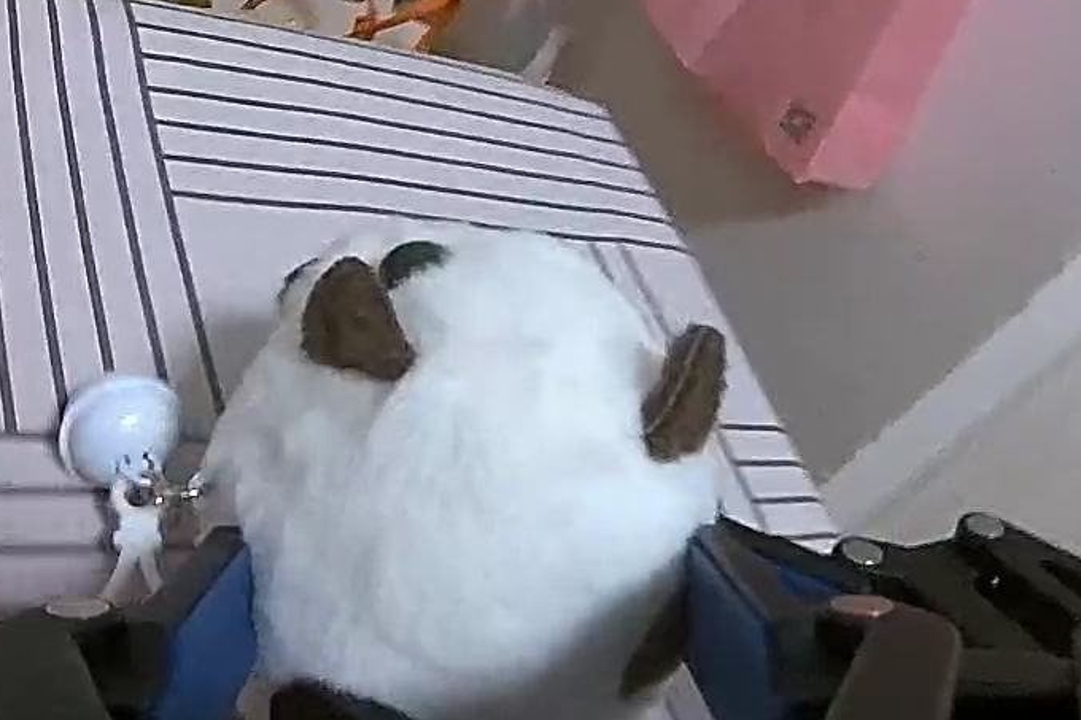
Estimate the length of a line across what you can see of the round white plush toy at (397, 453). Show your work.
Actual size ≈ 6.2 cm
Endpoints: (236, 391), (681, 562)
Apparent size = √((681 - 236)² + (562 - 391)²) = 477 px
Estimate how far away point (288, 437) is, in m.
0.149
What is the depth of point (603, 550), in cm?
14.0
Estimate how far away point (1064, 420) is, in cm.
85.8
